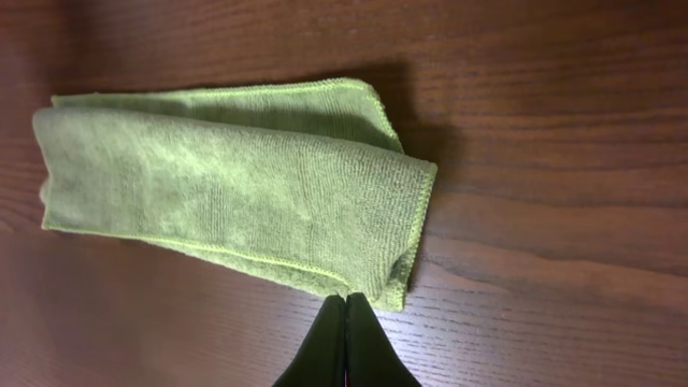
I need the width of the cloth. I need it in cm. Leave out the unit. 12.2
